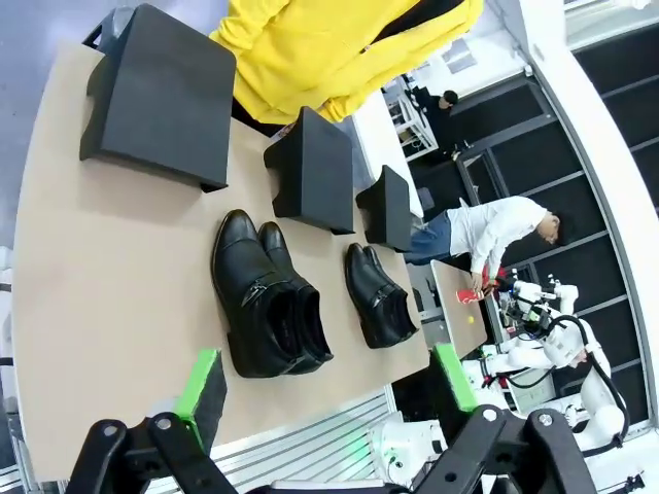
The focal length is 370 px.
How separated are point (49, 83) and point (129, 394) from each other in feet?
1.388

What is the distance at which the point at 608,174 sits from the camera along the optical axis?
11.342ft

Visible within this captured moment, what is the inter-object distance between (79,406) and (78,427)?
0.024m

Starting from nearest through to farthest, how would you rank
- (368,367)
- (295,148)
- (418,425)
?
(295,148) → (368,367) → (418,425)

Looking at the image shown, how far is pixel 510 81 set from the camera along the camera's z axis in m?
4.451

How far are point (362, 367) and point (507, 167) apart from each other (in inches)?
184.64

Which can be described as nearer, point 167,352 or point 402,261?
point 167,352

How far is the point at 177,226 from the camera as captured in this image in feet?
1.706

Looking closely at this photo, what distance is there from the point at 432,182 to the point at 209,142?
5126mm

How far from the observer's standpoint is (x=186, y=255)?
519 mm

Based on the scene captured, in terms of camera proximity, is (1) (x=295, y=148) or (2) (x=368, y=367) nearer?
(1) (x=295, y=148)

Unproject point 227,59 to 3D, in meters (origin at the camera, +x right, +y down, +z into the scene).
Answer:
(-0.171, -0.326, 0.557)

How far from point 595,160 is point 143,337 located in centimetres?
478.1

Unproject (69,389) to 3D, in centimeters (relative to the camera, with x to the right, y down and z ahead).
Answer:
(-27.4, 14.5, 30.9)

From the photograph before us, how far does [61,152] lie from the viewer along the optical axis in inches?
14.84

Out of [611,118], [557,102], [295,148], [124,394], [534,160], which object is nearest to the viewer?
[124,394]

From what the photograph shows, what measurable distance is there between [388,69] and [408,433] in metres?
1.041

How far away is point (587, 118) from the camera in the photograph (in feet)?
11.817

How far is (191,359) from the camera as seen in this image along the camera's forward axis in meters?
0.464

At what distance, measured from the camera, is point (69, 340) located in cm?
33.0

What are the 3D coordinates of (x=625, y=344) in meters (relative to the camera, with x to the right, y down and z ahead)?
(3.672, 1.133, 3.482)

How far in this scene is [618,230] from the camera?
11.010ft

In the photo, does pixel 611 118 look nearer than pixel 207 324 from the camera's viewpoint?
No
